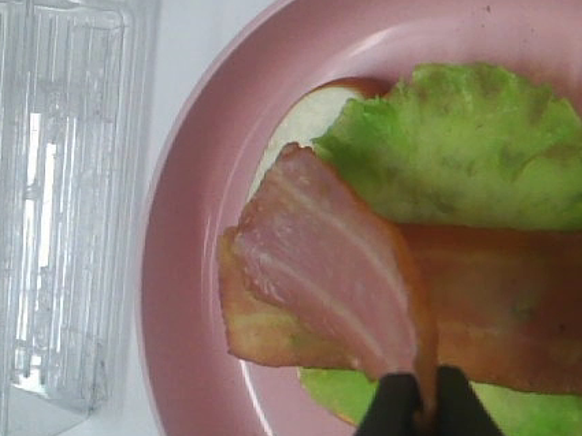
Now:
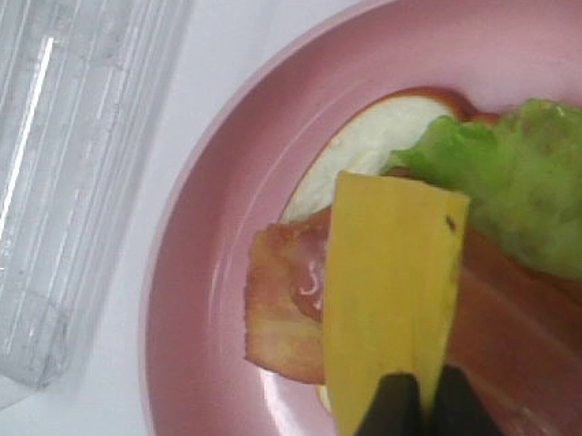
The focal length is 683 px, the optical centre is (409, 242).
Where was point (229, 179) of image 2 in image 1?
[195, 197]
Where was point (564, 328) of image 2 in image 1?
[483, 274]
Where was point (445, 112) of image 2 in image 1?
[352, 96]
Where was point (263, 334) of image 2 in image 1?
[238, 328]
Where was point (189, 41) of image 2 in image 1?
[157, 84]
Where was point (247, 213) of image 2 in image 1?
[219, 225]
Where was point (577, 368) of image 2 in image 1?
[500, 310]
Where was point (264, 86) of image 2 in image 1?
[202, 107]
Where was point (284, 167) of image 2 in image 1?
[242, 177]
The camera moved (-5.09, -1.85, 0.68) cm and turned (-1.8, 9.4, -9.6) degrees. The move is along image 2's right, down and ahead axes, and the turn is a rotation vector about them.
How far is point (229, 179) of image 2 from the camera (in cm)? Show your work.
Match in image 1: (195, 197)
Lens distortion: small
Corrected for the turn = (195, 197) rotated by (1.8, -9.4, 9.6) degrees = (77, 124)
Disparity in x = 77 - 229 = -152 px
Pixels from centre = 77 - 409 = -332 px
Depth = (focal length * move right - pixels from centre * move ahead) / disparity = (683 * (-5.09) - (-332) * 0.68) / (-152) = (-3476.47 - (-225.76)) / (-152) = -3250.71 / (-152) = 21.4 cm
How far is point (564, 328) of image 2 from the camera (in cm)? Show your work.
Match in image 1: (483, 274)
Lens distortion: small
Corrected for the turn = (483, 274) rotated by (1.8, -9.4, 9.6) degrees = (367, 255)
Disparity in x = 367 - 564 = -197 px
Pixels from centre = 367 - 409 = -42 px
Depth = (focal length * move right - pixels from centre * move ahead) / disparity = (683 * (-5.09) - (-42) * 0.68) / (-197) = (-3476.47 - (-28.56)) / (-197) = -3447.91 / (-197) = 17.5 cm
